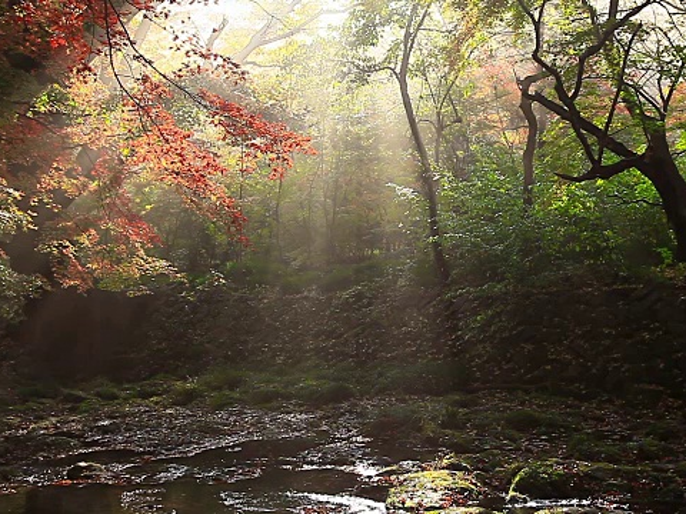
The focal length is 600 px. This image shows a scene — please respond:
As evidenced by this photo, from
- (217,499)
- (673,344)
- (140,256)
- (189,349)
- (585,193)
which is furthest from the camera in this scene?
(189,349)

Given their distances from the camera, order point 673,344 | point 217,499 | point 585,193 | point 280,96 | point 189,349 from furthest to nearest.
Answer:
point 280,96, point 189,349, point 585,193, point 673,344, point 217,499

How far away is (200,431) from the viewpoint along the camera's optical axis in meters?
11.1

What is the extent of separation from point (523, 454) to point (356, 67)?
37.8 ft

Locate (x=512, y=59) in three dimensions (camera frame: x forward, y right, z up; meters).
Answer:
(20.77, 5.99, 6.99)

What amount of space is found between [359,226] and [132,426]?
442 inches

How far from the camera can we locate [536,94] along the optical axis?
10.5m

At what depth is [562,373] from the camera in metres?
11.2

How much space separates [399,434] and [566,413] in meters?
2.80

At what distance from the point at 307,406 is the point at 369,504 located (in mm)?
6550

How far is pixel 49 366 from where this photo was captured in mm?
16844

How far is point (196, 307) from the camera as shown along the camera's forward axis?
19782 mm

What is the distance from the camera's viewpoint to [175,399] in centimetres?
1421

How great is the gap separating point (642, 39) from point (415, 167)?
29.9 feet

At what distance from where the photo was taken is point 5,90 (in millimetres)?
9623

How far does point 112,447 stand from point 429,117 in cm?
1631

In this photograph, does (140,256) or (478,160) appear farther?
(478,160)

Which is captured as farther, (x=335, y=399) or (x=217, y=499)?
(x=335, y=399)

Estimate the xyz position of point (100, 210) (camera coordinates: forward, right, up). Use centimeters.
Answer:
(1448, -573, 110)

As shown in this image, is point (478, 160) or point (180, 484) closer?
point (180, 484)

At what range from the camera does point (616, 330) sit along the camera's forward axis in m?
11.0

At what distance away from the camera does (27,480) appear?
8068 mm

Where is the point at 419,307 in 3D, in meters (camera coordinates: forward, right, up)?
(15.87, 2.05, -1.36)
